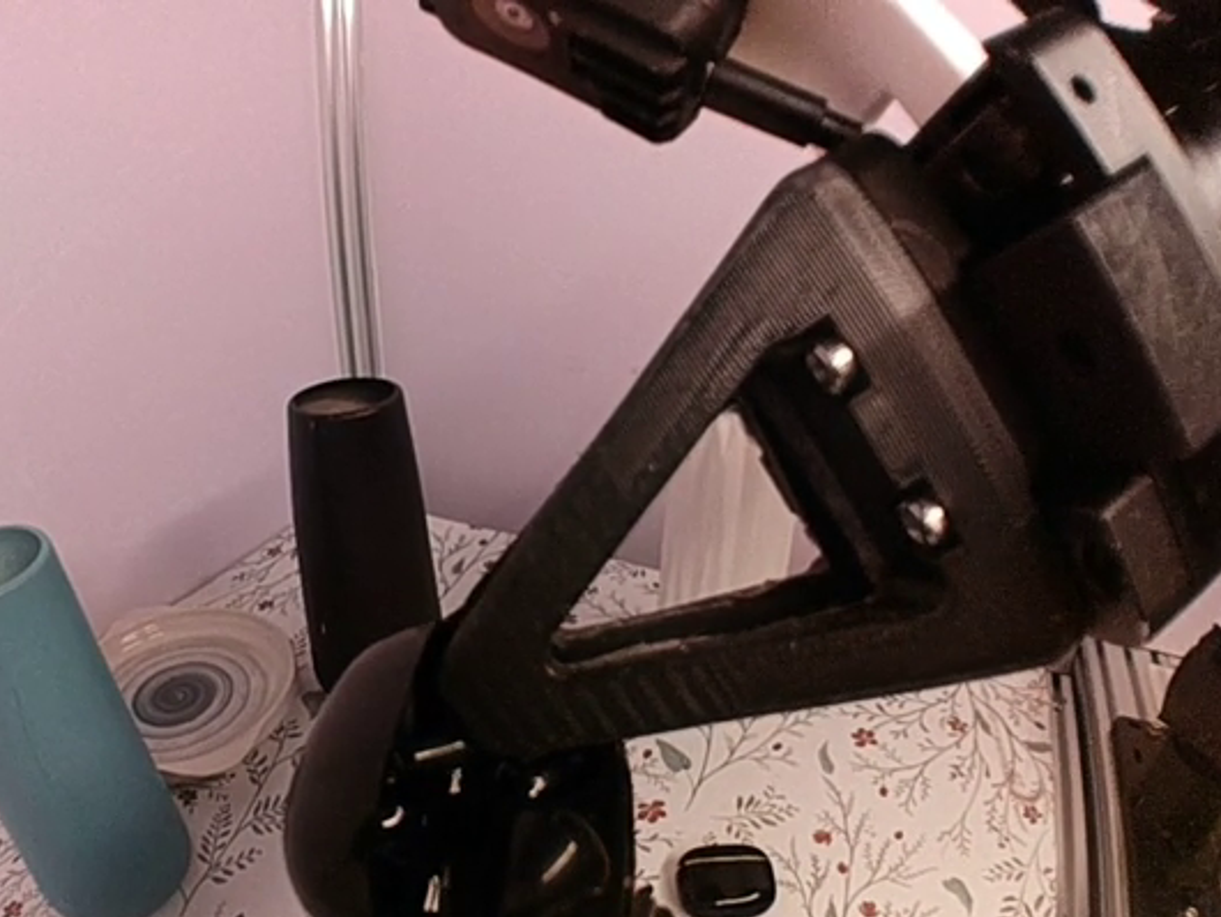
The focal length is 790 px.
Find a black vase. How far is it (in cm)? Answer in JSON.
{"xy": [351, 455], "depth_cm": 44.5}
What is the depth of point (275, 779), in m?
0.472
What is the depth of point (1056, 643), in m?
0.081
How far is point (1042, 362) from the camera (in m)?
0.075
